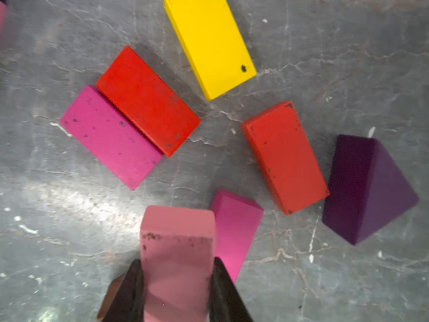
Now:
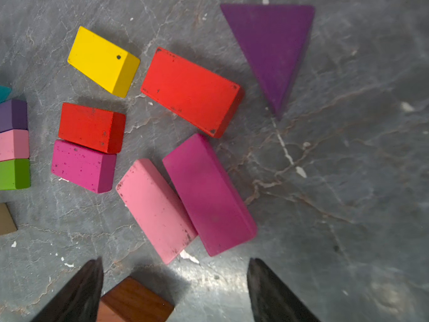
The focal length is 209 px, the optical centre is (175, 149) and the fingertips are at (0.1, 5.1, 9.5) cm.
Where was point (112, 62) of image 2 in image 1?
[232, 66]
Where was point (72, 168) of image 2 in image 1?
[104, 141]
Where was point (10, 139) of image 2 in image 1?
out of view
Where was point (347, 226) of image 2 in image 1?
[313, 298]
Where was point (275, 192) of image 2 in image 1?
[288, 262]
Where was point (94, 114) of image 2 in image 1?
[175, 104]
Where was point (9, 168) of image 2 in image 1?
out of view
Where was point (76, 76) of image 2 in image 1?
[150, 11]
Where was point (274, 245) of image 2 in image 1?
[267, 292]
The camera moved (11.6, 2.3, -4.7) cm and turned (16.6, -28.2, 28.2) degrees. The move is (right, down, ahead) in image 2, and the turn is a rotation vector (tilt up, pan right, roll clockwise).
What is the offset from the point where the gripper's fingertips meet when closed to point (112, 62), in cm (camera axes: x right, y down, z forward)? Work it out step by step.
Same point in image 1: (232, 66)
Lens distortion: small
Corrected for the turn = (232, 66) rotated by (-16.6, 28.2, -28.2) degrees = (310, 72)
Disparity in x = 310 - 112 = 198 px
Pixels from centre = 310 - 175 = 135 px
Depth = (focal length * move right - pixels from centre * move ahead) / disparity = (209 * 11.6 - 135 * (-4.7)) / 198 = (2424.4 - (-634.5)) / 198 = 3058.9 / 198 = 15.4 cm
Right of the camera: about -4.6 cm
Down from the camera: about -6.0 cm
Offset = (right, down, depth) - fingertips = (-4.6, -6.0, 15.4) - (0.1, 5.1, 9.5) = (-4.7, -11.1, 5.9) cm
Between the fingers? no
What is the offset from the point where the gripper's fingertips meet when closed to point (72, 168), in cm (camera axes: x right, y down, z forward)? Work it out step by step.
Same point in image 1: (104, 141)
Lens distortion: small
Corrected for the turn = (104, 141) rotated by (-16.6, 28.2, -28.2) degrees = (226, 210)
Disparity in x = 226 - 72 = 154 px
Pixels from centre = 226 - 175 = 51 px
Depth = (focal length * move right - pixels from centre * move ahead) / disparity = (209 * 11.6 - 51 * (-4.7)) / 154 = (2424.4 - (-239.7)) / 154 = 2664.1 / 154 = 17.3 cm
Right of the camera: about -8.5 cm
Down from the camera: about 1.4 cm
Offset = (right, down, depth) - fingertips = (-8.5, 1.4, 17.3) - (0.1, 5.1, 9.5) = (-8.6, -3.7, 7.8) cm
Between the fingers? no
